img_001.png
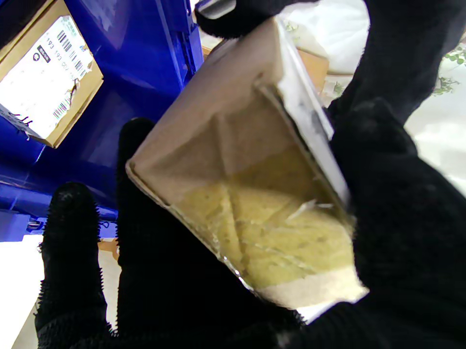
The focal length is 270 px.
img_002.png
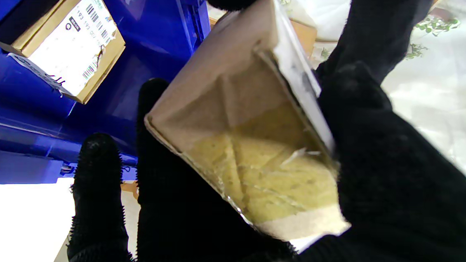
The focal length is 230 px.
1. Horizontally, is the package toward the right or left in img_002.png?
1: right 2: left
2
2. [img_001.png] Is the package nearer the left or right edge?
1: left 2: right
1
